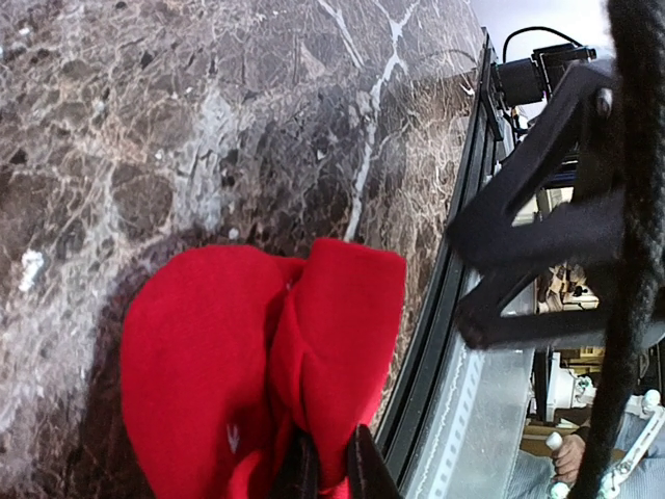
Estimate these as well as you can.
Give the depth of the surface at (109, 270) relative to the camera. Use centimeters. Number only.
6.5
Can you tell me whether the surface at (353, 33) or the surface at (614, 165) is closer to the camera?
surface at (614, 165)
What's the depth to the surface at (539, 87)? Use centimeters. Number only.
36.5
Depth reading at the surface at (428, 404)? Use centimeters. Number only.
18.4
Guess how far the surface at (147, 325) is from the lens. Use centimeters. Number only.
6.4
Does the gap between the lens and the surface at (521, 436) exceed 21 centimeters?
yes
